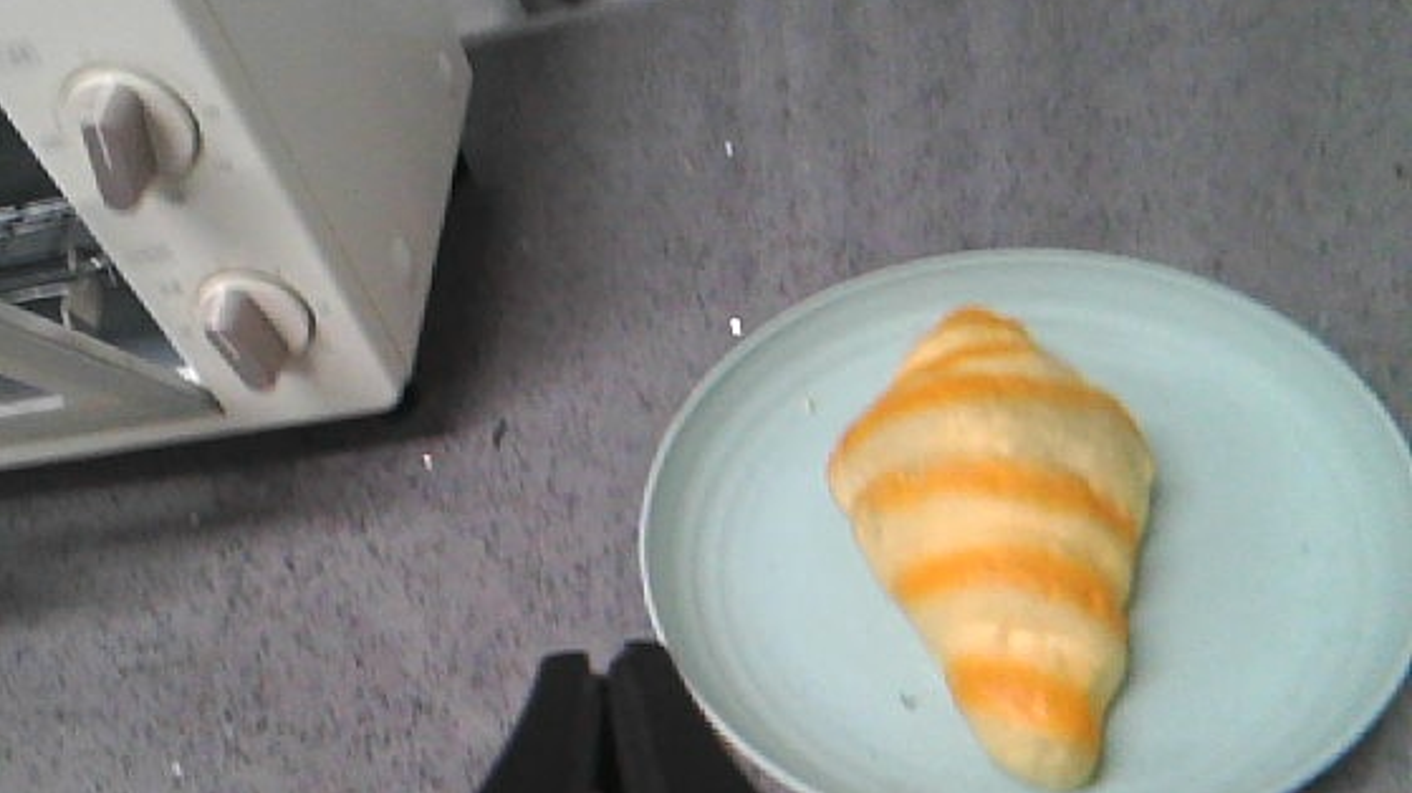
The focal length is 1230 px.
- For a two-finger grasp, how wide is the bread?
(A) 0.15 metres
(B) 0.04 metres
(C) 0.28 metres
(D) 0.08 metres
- (D)
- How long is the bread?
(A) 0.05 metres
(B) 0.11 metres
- (B)
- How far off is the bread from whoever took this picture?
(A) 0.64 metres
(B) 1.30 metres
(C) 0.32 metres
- (C)
